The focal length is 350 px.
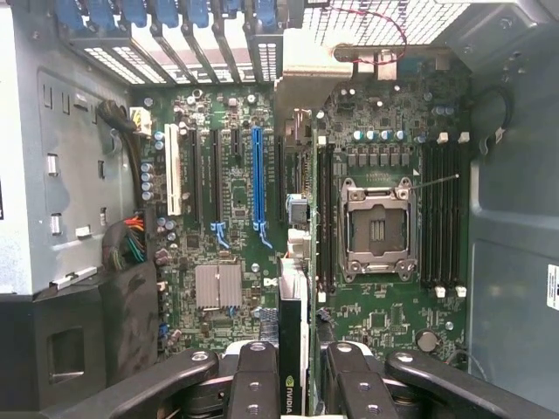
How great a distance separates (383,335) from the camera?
34.8cm

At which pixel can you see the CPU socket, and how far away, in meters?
(376, 231), 0.338 meters

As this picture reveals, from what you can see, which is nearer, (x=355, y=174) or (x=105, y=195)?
(x=105, y=195)

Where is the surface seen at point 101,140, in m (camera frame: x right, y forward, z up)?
(-0.145, 0.280, 0.060)

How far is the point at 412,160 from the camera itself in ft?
1.098

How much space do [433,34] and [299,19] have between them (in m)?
0.116

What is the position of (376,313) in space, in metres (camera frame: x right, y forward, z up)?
(0.098, 0.346, -0.101)

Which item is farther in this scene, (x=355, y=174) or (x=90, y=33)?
(x=355, y=174)

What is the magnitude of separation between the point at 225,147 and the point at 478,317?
293 mm

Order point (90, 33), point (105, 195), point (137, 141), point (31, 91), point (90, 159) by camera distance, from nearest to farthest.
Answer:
1. point (31, 91)
2. point (90, 33)
3. point (90, 159)
4. point (105, 195)
5. point (137, 141)

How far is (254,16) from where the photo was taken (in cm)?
21.9

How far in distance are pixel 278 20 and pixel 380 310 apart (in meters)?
0.276

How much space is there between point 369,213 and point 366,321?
0.361ft

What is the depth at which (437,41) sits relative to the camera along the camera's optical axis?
283mm

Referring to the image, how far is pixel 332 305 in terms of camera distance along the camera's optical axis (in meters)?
0.346

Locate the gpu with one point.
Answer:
(293, 301)

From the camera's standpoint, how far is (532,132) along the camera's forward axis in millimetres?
255

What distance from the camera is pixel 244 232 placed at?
1.119ft

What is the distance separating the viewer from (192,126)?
33.4 cm
